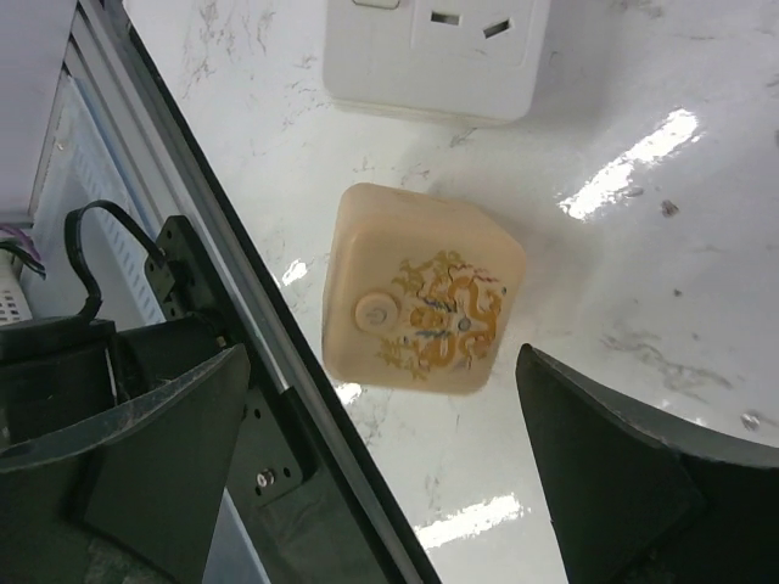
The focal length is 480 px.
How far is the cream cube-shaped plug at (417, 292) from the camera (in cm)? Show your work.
Actual size ≈ 5.7 cm
Opposite edges: (326, 277), (510, 309)
Size in pixels = √((510 - 326)² + (309 - 277)²) = 187 px
Distance = focal length · actual size / size in pixels = 480 · 5.7 / 187 = 14.6 cm
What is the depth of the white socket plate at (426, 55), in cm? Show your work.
Actual size ≈ 5.8 cm
Opposite edges: (323, 62), (538, 62)
Size in pixels = 538 - 323 = 215 px
Distance = focal length · actual size / size in pixels = 480 · 5.8 / 215 = 12.9 cm
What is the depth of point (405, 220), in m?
0.137
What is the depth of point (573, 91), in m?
0.163
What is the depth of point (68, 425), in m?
0.215
